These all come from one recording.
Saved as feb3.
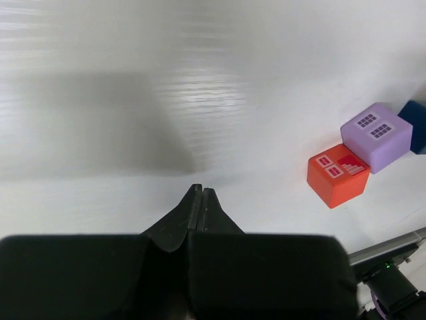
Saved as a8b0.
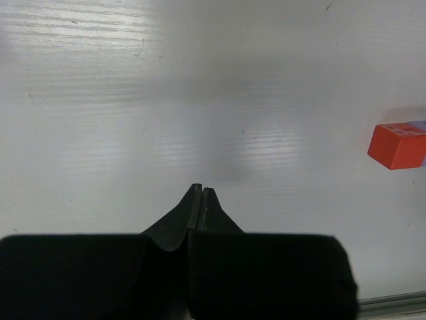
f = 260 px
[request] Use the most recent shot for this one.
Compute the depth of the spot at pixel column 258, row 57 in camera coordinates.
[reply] 186 millimetres.
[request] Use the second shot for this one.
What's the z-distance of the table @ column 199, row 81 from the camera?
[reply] 188 millimetres.
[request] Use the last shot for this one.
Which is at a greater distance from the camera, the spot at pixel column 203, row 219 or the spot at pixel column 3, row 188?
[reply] The spot at pixel column 3, row 188.
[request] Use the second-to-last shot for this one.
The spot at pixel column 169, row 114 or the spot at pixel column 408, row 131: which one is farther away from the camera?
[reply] The spot at pixel column 408, row 131.
